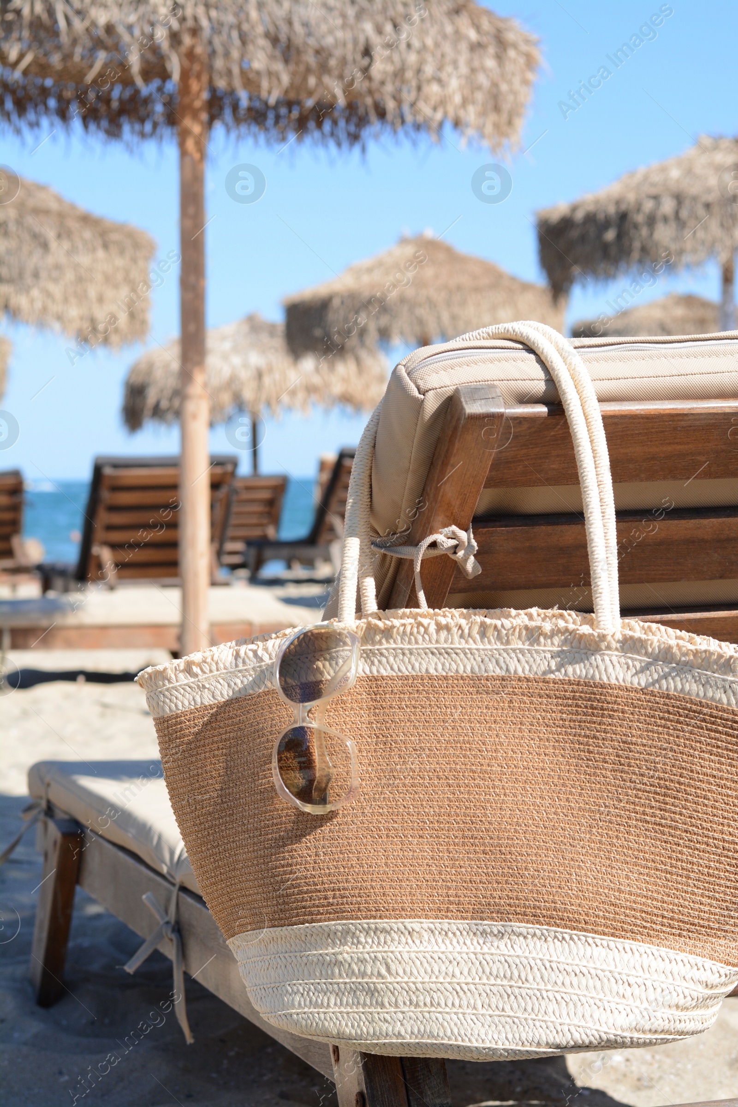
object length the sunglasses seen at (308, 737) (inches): 6
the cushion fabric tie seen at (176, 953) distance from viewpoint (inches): 59
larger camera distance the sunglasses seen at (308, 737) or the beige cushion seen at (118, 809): beige cushion
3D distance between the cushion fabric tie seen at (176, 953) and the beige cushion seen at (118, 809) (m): 0.22
